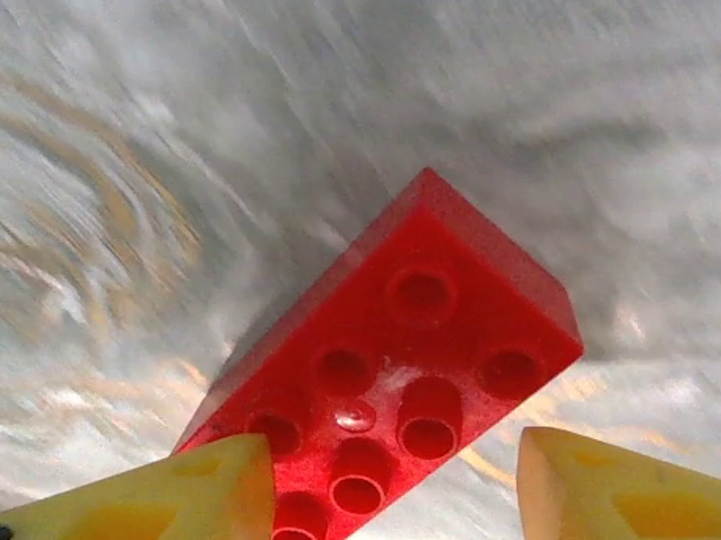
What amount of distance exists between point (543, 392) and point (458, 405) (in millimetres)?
27

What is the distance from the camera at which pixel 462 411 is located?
92 mm

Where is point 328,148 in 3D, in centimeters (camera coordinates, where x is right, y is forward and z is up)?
(-0.5, 9.7, 1.9)

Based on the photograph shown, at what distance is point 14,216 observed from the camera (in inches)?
4.37

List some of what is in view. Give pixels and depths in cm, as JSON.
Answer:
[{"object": "blurred table", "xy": [358, 8], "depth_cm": 8.6}, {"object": "red brick", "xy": [389, 370], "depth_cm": 9.1}]

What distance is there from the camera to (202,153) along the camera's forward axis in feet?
0.33

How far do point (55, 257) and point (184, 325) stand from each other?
0.03 metres

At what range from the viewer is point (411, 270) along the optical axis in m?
0.08

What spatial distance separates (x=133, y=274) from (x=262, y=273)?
0.02 metres

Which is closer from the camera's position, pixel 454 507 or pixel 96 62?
pixel 96 62

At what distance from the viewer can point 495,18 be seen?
8.4 centimetres

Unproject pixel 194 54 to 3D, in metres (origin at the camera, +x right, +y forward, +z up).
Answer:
(-0.025, 0.093, 0.033)

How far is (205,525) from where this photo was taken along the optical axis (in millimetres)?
67

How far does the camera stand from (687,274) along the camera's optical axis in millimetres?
96

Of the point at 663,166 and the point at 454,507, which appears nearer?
the point at 663,166

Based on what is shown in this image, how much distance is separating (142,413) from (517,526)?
7.9cm

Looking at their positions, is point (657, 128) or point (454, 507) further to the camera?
point (454, 507)

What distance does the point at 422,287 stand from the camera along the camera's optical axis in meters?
0.09
